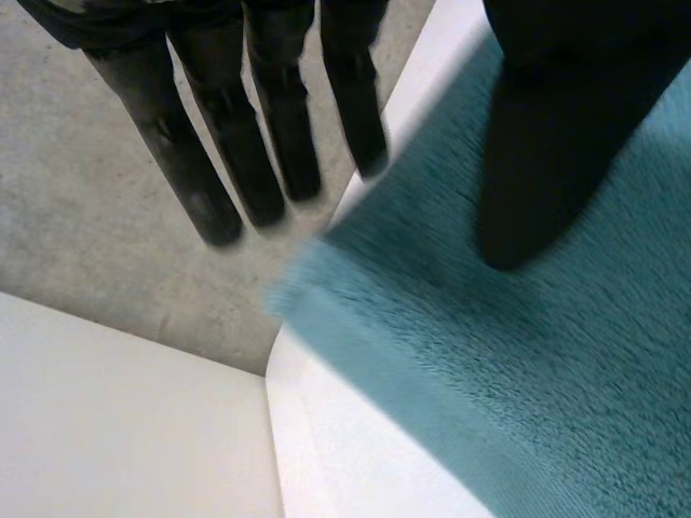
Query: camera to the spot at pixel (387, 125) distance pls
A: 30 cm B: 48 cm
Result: B
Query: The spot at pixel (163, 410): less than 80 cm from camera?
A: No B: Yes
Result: B
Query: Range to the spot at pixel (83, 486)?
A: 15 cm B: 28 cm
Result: B
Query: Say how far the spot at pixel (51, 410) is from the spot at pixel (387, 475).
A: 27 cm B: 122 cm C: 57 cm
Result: A
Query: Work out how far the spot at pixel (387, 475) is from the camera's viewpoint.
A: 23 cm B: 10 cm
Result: A
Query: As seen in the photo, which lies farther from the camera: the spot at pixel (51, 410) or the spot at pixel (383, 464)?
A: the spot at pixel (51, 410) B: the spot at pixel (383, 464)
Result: A
